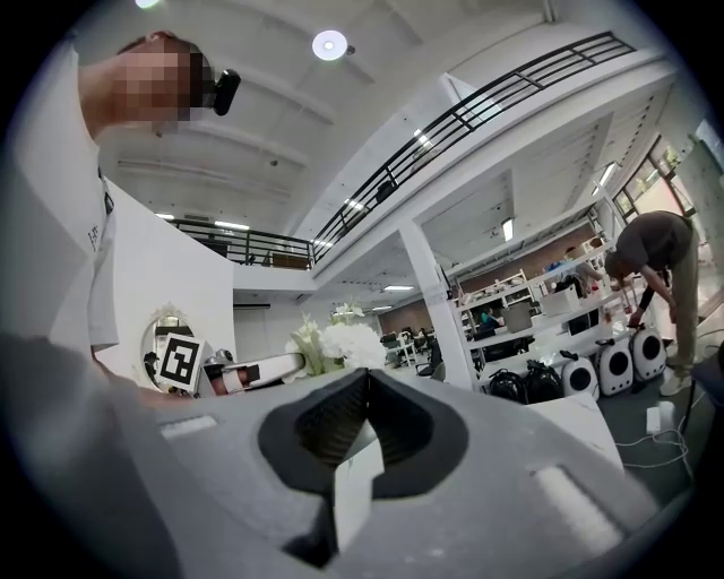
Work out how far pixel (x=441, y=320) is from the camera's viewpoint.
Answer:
174cm from the camera.
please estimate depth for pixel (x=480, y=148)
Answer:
134cm from the camera.
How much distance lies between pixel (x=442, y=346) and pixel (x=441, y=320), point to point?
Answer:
About 29cm apart.
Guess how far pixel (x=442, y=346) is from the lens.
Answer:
It's about 172cm away.
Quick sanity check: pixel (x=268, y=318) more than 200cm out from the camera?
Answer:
yes
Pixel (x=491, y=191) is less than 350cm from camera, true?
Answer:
yes
